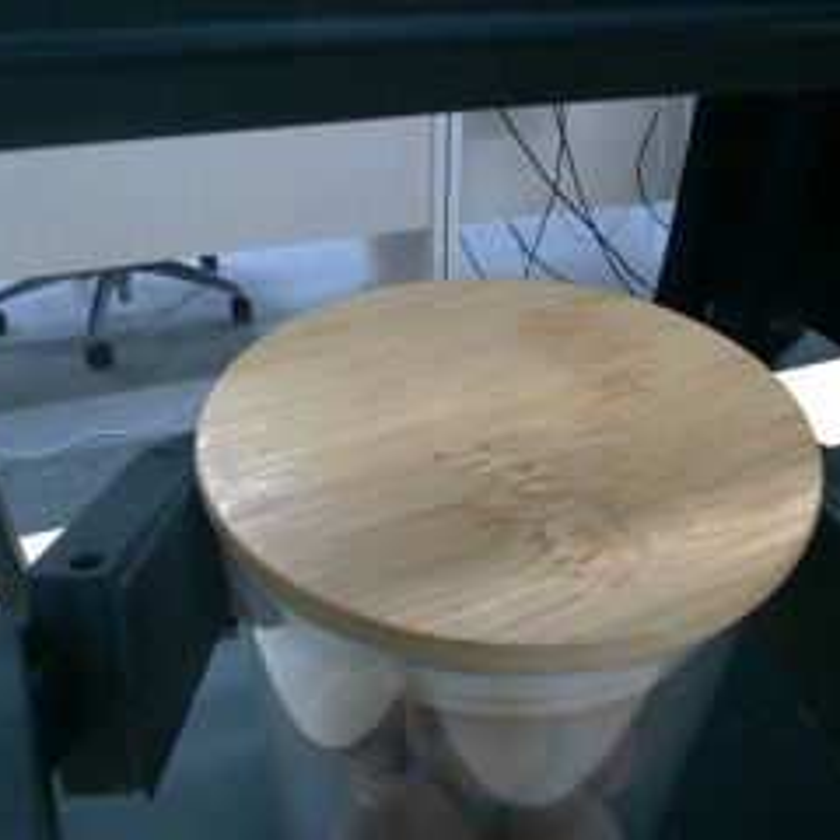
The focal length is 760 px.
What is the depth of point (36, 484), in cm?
136.3
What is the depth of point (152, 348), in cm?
179.9
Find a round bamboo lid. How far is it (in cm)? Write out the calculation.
Location: (509, 463)
Edge pixels: (201, 477), (820, 477)
Size in pixels = 820 - 201 = 619 px
Actual size ≈ 5.9 cm
Distance from the camera = focal length × actual size / size in pixels = 760 × 5.9 / 619 = 7.2 cm
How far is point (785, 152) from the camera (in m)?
1.19
